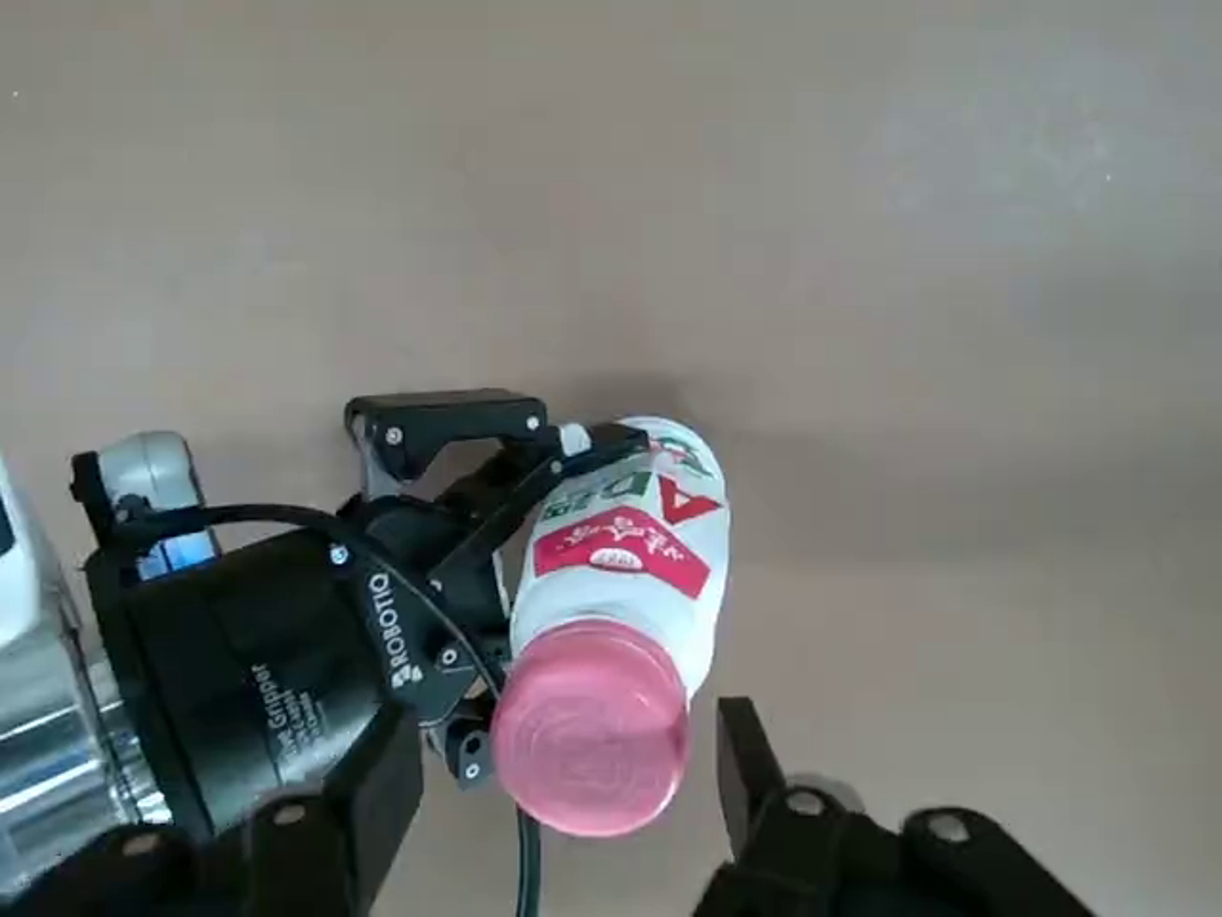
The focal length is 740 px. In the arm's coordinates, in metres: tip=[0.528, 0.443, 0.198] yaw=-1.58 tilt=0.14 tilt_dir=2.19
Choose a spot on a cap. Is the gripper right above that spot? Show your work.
Cap: at (587, 728)
Where the gripper would land: (573, 720)
Offset right in the picture ≈ 0.004 m
Offset up in the picture ≈ 0.003 m
Picture right, in the arm's axes = (cos(yaw), sin(yaw)) = (cos(-1.58), sin(-1.58)) = (-0.009, -1.000)
Picture up, in the arm's axes = (-sin(yaw), cos(yaw)) = (1.000, -0.009)
Move = offset right × picture right + offset up × picture up = 0.004 × (-0.009, -1.000) + 0.003 × (1.000, -0.009) = (0.003, -0.004) m
Goal = tip + move = (0.528, 0.443) + (0.003, -0.004) = (0.531, 0.439) m
Distance to move = √(0.003² + (-0.004)²) = 0.005 m
Lined up (within 0.02 m)? 0.005 < 0.02, so yes
